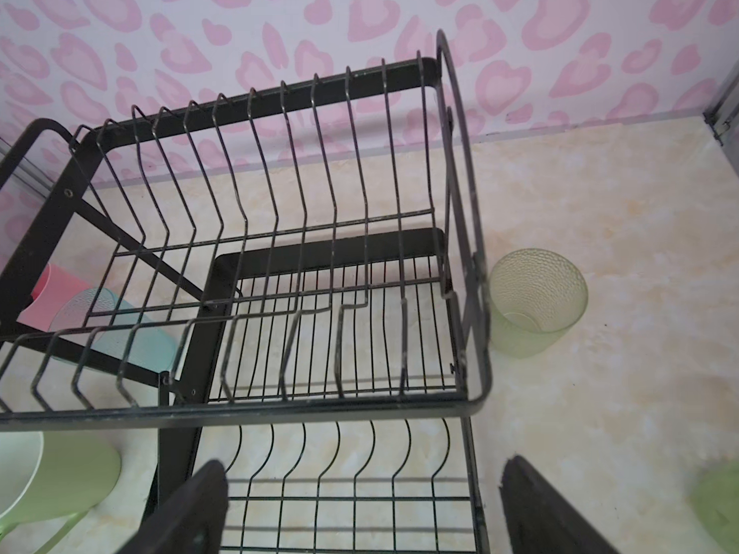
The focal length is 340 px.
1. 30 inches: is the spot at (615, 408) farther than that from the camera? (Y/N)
N
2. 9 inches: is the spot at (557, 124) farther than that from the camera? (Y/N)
Y
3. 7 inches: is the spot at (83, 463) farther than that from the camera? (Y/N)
Y
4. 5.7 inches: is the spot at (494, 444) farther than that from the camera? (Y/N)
Y
